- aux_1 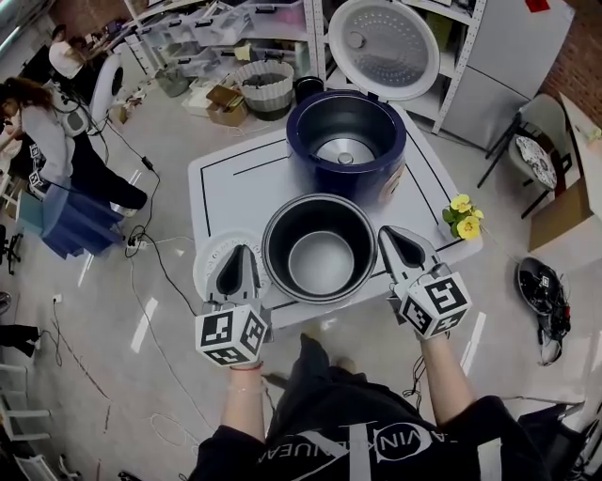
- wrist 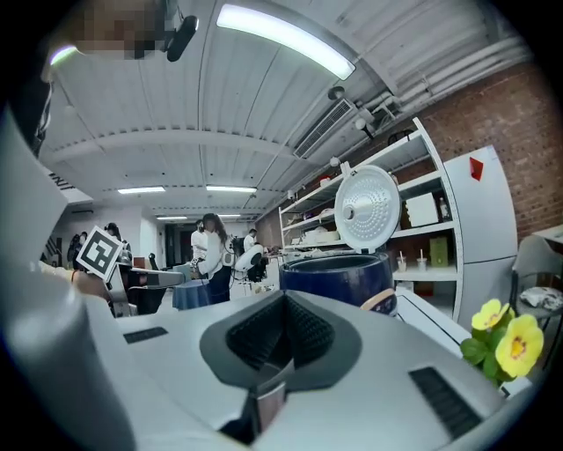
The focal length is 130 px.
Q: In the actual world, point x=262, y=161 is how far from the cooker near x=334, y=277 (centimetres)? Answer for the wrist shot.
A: 297 cm.
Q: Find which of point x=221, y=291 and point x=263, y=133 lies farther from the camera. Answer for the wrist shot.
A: Point x=263, y=133.
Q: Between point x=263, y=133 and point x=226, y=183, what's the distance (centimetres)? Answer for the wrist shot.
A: 195 cm.
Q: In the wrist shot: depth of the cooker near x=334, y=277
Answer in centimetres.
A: 20 cm.
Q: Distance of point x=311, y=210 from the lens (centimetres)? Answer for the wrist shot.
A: 305 cm.
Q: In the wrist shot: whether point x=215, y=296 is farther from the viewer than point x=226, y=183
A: No.
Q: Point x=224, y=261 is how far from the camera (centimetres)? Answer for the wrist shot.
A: 139 cm.
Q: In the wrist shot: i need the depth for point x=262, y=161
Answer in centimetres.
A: 270 cm.
